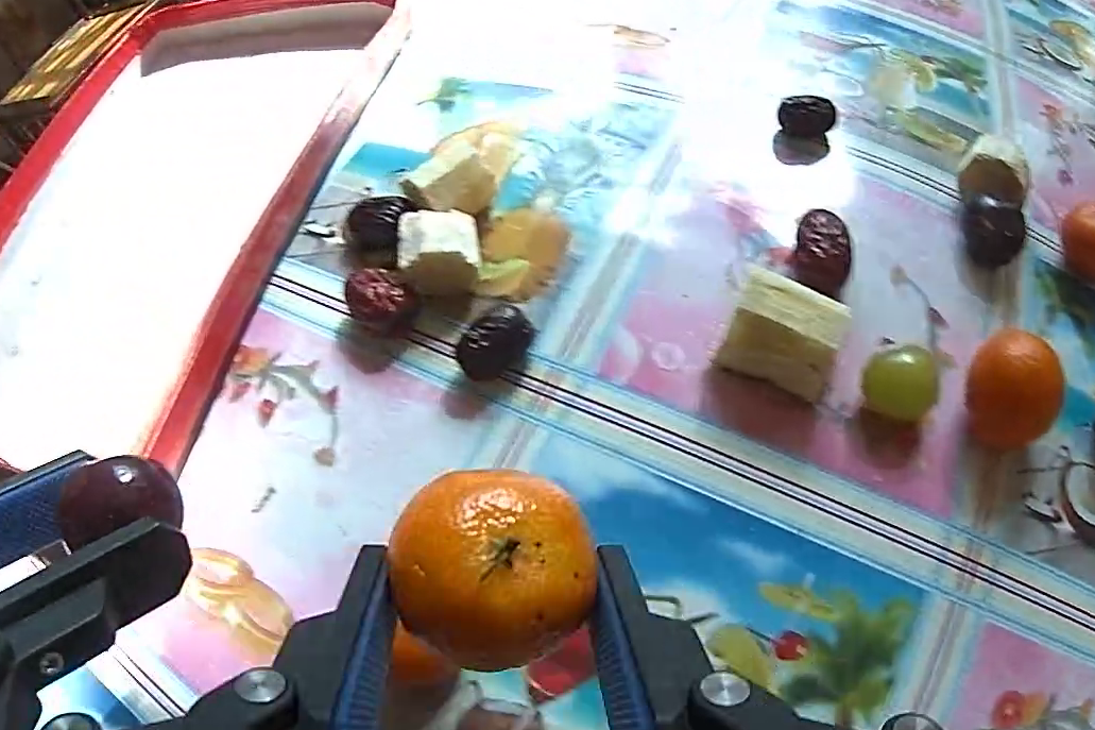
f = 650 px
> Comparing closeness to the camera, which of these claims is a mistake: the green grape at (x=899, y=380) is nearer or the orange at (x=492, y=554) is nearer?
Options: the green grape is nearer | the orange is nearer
the green grape is nearer
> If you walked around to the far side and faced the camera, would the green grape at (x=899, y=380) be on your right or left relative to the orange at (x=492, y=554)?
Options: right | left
left
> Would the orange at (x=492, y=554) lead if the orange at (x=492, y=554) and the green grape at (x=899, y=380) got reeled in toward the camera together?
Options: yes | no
yes
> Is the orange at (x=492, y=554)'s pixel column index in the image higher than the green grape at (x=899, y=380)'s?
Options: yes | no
no
